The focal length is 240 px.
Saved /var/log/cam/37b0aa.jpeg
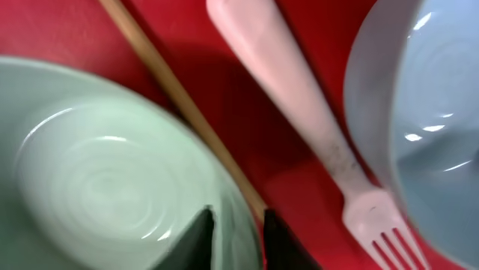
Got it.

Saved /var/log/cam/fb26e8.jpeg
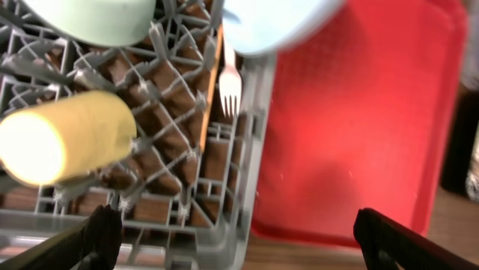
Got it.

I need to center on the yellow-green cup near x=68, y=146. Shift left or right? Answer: left
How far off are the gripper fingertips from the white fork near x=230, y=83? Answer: 8.1 in
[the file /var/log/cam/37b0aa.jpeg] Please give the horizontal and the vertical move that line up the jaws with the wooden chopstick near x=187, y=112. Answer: left by 0.8 in / up by 1.4 in
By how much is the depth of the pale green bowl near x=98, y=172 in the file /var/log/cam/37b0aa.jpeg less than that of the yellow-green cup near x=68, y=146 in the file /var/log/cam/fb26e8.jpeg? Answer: 3.0 in
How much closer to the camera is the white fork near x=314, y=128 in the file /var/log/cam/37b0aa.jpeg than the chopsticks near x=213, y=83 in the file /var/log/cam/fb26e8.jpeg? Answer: 7.3 in
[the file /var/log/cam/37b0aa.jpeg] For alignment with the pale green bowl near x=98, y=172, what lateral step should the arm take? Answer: left by 2.3 in
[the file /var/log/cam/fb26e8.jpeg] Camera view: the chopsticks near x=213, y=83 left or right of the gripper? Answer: left
